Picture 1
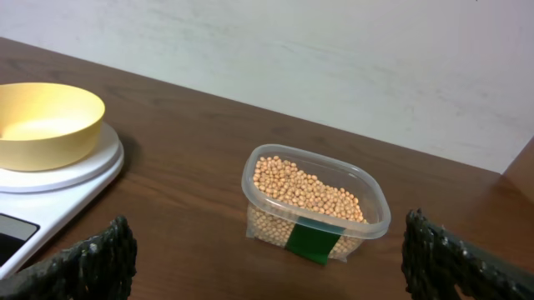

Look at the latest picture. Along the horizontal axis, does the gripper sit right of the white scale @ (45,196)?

Yes.

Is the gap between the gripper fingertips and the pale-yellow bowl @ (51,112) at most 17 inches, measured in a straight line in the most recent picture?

Yes.

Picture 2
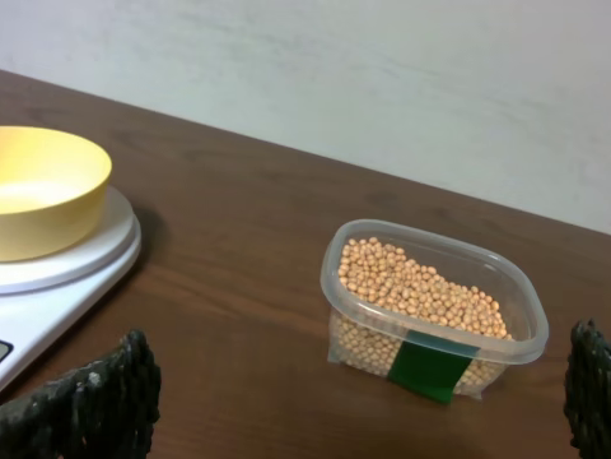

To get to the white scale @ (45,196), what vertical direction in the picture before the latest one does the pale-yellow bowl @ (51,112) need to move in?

Down.

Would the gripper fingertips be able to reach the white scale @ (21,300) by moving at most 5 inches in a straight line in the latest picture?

No.

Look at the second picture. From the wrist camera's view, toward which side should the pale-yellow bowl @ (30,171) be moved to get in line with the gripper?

Right.

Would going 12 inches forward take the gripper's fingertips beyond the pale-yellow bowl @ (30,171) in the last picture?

Yes.

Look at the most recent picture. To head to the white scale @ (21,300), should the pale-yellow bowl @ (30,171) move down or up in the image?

Down.

